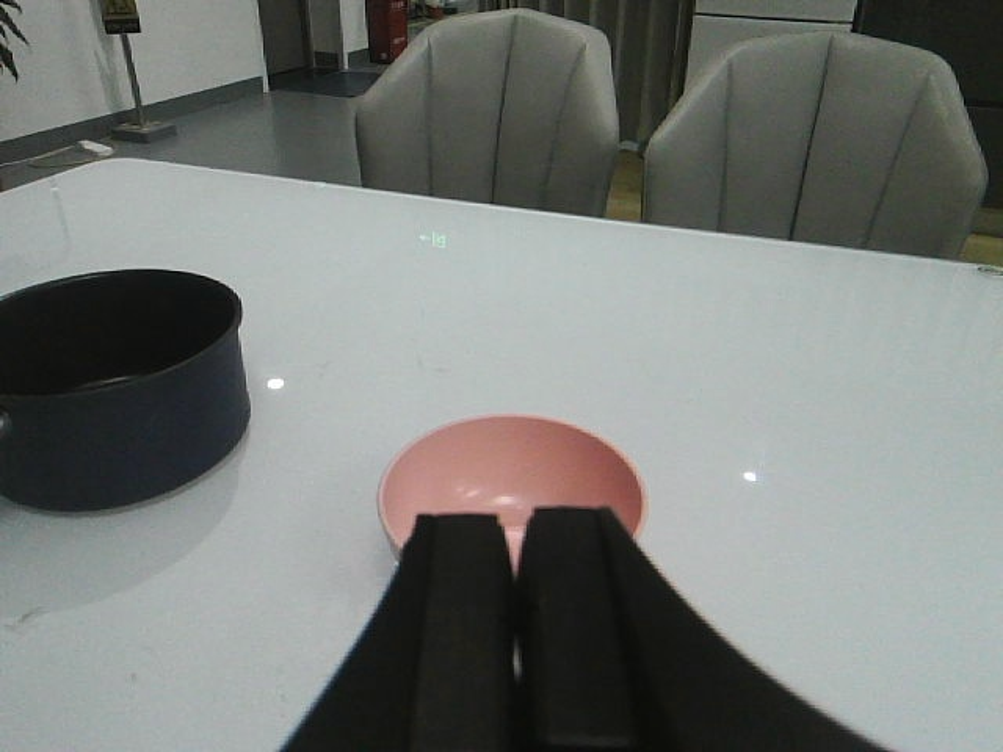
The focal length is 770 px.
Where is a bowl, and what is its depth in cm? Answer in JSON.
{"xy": [503, 466], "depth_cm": 44.0}
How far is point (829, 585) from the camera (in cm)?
41.3
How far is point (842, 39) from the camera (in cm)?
119.0
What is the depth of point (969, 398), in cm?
57.8
